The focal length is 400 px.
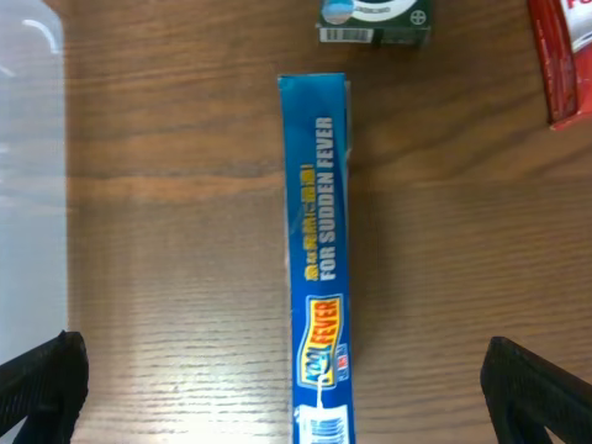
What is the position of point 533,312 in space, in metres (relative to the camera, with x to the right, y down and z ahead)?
(0.142, 0.054, 0.243)

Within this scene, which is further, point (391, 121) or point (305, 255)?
point (391, 121)

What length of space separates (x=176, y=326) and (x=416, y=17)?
23.2 cm

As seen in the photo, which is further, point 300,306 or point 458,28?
point 458,28

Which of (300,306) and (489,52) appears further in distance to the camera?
(489,52)

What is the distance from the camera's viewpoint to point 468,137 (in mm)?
245

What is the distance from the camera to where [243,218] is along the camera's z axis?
0.829 feet

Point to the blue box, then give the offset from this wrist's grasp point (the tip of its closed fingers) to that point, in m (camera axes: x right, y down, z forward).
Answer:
[318, 247], offset (0.011, -0.025, 0.050)

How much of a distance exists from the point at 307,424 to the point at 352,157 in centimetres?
15.7

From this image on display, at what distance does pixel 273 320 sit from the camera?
25.2 centimetres

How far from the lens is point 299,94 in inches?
5.79

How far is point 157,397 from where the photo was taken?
255 mm

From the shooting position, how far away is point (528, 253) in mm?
243

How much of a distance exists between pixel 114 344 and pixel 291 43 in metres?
0.225

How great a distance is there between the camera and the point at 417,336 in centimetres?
24.7

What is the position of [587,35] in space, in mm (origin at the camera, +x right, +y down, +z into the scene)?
(149, -95, 207)

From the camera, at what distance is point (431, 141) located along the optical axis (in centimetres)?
24.6

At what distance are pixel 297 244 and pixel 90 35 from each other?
0.221 m
